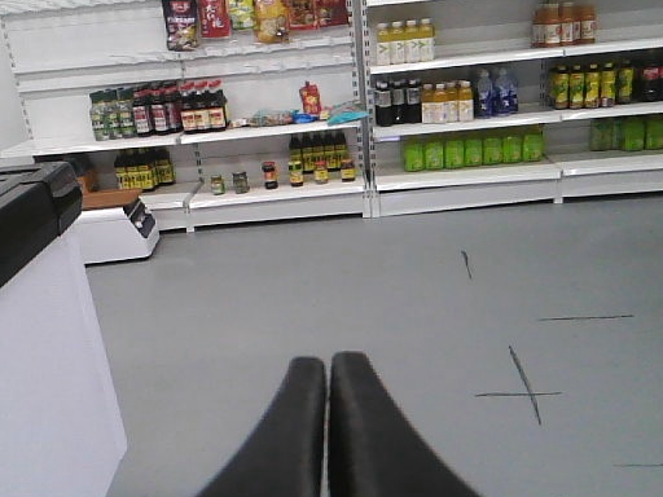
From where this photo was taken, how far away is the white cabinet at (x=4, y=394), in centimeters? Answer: Approximately 74 cm
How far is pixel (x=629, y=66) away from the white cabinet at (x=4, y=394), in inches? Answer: Approximately 124 in
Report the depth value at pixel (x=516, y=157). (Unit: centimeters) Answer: Approximately 325 cm
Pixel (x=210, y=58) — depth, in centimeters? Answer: Approximately 330 cm
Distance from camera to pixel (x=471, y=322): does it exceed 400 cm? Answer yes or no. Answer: No
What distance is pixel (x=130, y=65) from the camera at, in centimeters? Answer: Approximately 332 cm
